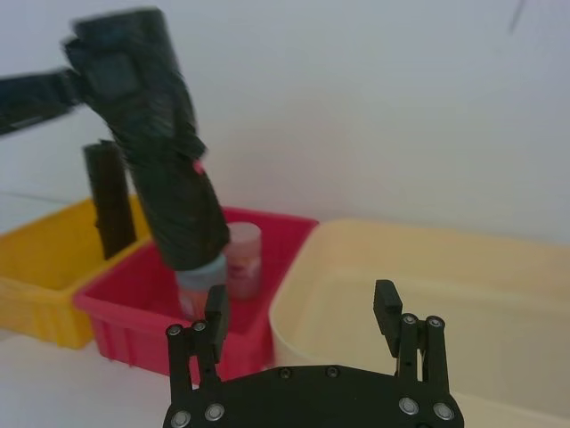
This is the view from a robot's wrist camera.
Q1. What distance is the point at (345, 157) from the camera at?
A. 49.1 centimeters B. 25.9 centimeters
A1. A

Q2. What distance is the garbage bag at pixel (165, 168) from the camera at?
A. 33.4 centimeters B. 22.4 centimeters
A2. B

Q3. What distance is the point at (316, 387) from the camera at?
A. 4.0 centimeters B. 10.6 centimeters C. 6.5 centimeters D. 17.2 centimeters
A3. B

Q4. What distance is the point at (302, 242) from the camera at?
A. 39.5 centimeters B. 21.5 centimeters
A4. A

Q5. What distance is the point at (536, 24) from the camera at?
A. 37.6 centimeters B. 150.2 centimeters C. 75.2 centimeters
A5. A

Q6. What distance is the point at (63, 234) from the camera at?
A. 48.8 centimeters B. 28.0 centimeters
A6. A

